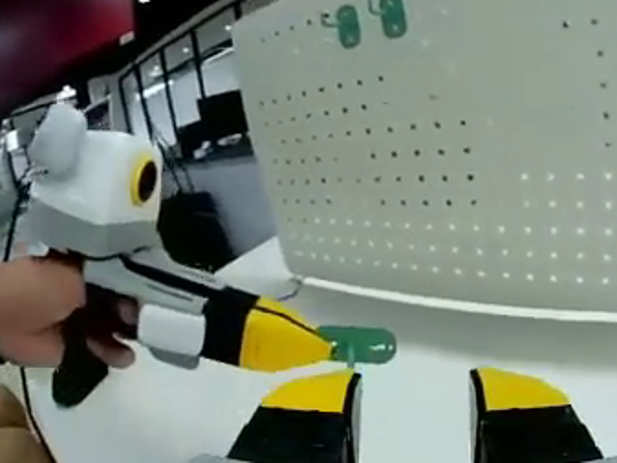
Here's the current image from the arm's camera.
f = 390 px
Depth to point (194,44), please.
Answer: about 489.2 cm
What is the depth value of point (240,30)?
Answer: about 45.0 cm
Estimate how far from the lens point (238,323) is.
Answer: about 18.1 cm
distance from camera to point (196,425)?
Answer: about 33.9 cm
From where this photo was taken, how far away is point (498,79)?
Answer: about 27.5 cm
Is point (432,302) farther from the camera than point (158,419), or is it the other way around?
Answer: point (432,302)
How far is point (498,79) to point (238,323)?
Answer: about 27.2 cm
